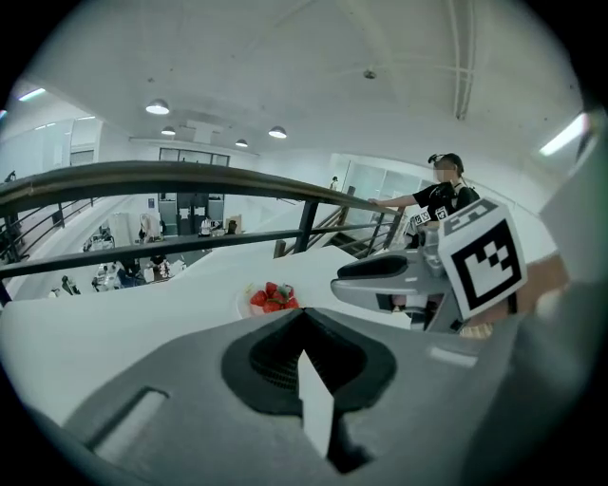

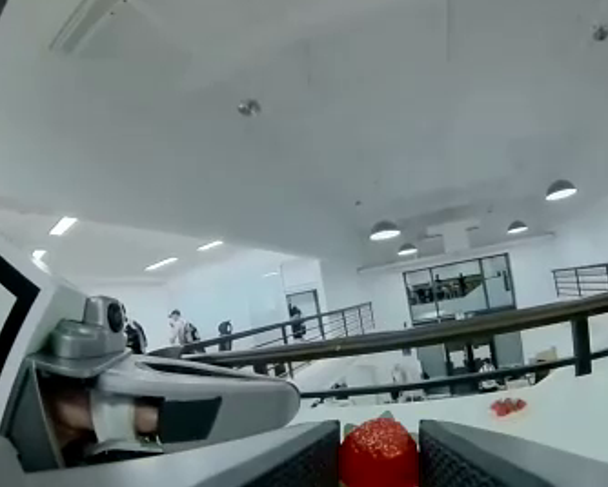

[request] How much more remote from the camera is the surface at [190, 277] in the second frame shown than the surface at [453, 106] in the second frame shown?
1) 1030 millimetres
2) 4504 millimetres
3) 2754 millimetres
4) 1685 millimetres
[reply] 2
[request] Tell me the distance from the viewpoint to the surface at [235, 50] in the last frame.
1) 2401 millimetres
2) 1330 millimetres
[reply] 1
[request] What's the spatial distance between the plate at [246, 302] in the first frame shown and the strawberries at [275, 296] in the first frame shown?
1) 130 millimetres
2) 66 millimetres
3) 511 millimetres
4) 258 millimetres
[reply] 2
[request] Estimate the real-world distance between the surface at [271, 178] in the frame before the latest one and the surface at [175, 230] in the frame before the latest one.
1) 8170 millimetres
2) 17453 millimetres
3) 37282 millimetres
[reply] 1
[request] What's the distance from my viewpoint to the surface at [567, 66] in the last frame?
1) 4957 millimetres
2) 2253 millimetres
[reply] 2
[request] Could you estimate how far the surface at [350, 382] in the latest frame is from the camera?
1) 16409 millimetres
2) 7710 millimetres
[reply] 2
